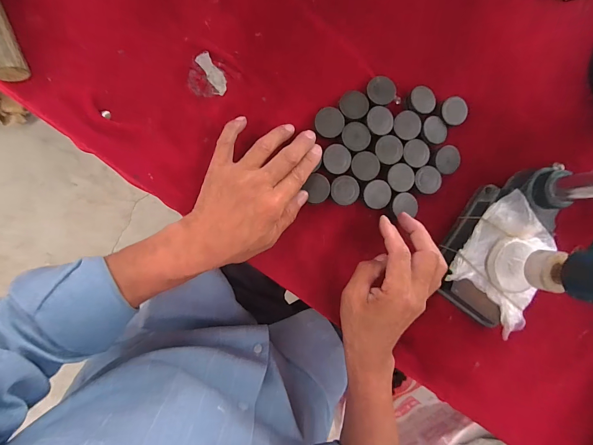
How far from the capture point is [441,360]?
36.9 cm

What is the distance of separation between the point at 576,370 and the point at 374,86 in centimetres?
46.2

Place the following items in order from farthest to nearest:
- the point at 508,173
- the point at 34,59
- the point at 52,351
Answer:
the point at 508,173, the point at 34,59, the point at 52,351

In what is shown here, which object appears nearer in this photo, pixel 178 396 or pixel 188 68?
pixel 178 396

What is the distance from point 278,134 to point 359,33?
0.165 m

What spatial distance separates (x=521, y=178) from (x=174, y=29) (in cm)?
44.4

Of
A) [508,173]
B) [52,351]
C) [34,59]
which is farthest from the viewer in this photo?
[508,173]

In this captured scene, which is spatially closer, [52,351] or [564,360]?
[52,351]

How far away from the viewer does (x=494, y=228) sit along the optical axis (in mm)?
347

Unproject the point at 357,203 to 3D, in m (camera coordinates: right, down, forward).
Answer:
(0.068, -0.021, 0.342)

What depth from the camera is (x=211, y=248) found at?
28.2 centimetres

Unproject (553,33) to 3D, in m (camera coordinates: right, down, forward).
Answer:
(0.332, -0.244, 0.393)

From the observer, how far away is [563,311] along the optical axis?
41.0 cm

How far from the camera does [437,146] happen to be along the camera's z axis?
1.163 feet

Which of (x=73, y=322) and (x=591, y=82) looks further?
(x=591, y=82)

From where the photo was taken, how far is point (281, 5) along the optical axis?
34.4 cm

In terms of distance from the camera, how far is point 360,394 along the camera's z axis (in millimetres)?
303

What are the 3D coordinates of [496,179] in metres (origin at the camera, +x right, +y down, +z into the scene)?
(0.251, -0.053, 0.382)

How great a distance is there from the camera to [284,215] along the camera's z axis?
30.9cm

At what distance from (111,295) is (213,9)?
0.312 m

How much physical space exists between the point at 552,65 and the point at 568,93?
41mm

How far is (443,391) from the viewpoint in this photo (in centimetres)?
37.3

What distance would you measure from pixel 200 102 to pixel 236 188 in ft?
0.397
